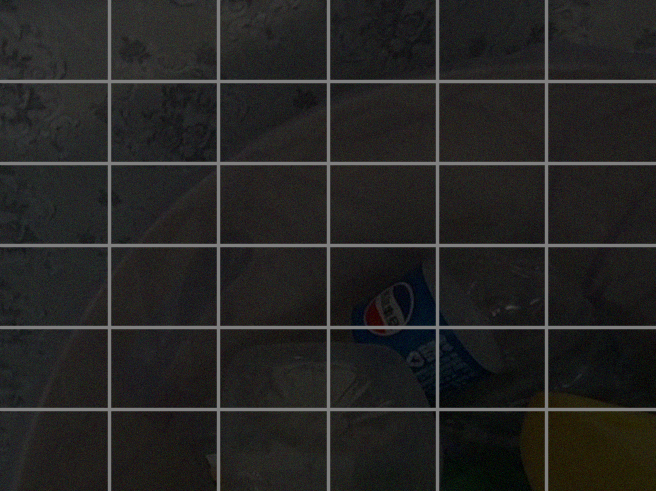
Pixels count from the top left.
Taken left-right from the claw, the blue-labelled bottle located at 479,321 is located 9 centimetres right.
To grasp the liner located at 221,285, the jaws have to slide left.
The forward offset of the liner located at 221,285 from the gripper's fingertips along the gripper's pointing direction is 15 centimetres.
